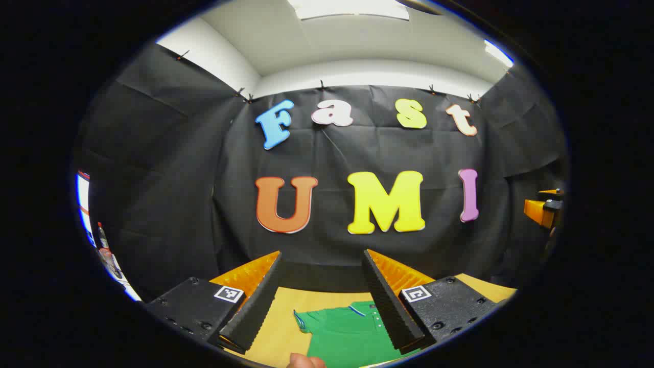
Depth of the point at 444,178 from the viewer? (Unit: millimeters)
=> It's about 639 millimeters away.
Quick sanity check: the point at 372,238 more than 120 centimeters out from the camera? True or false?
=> false
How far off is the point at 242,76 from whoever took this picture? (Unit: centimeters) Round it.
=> Depth: 161 centimeters.
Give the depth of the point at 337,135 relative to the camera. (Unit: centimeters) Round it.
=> 81 centimeters from the camera.
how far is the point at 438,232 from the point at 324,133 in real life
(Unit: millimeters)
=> That's roughly 779 millimeters.
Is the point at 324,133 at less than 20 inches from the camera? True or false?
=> false
